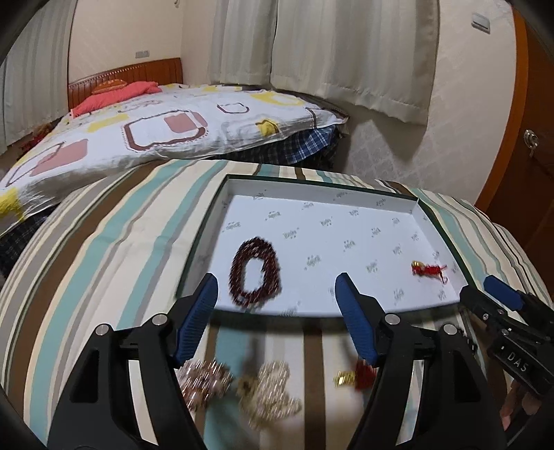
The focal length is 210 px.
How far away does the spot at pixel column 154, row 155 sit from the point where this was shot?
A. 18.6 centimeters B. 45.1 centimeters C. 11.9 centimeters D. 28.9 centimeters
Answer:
B
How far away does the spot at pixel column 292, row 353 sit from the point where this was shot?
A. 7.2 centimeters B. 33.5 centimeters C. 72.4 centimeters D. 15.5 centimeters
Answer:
D
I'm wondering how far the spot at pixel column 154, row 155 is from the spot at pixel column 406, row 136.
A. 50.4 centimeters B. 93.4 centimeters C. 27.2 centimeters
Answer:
B
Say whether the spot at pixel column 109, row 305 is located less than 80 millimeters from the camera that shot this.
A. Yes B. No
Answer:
B
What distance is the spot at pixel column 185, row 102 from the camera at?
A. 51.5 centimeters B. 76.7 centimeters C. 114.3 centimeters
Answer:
B
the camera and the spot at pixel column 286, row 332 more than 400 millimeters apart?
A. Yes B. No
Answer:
B
